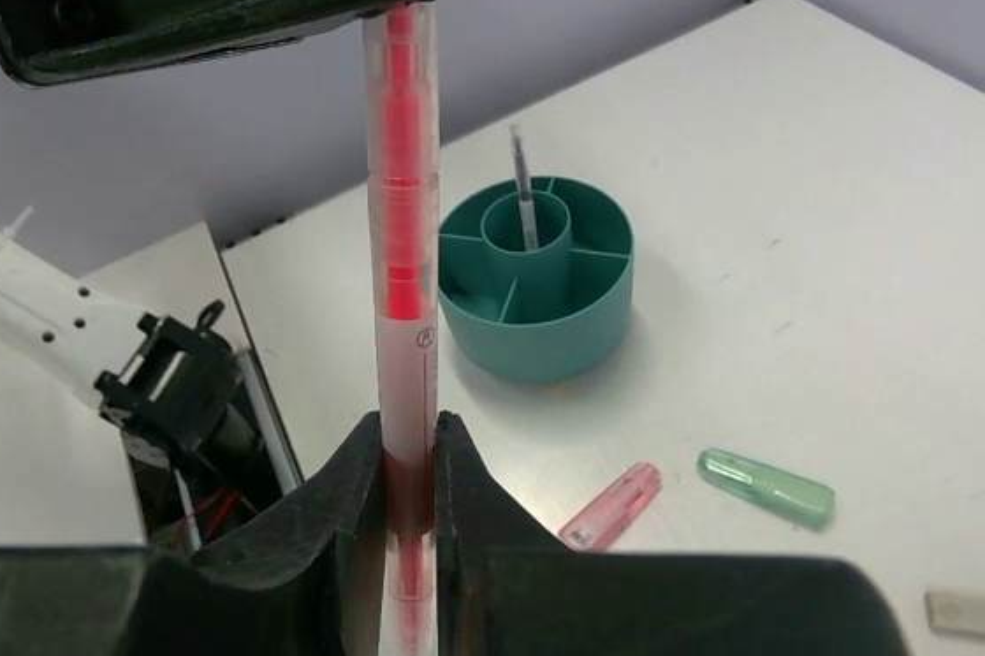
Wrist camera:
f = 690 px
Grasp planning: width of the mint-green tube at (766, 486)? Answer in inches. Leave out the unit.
1.2

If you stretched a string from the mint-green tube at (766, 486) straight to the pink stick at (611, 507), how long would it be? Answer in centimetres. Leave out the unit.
10.1

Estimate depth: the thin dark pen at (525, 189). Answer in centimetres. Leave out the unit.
49.2

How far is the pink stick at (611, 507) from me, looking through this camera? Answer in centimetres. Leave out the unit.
46.4

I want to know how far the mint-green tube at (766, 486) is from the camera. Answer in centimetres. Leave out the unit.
45.0

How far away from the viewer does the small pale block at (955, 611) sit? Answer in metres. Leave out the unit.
0.386

